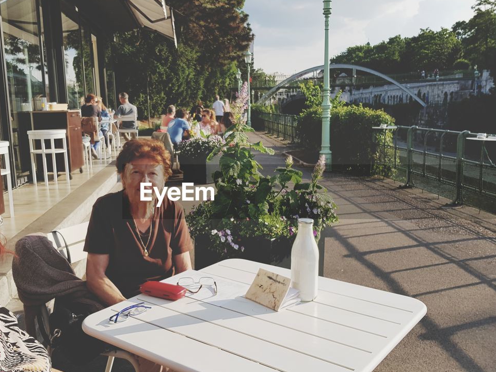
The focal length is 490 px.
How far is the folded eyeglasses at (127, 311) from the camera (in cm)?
199.8
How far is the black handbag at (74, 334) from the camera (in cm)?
235.7
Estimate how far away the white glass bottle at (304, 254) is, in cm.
200.8
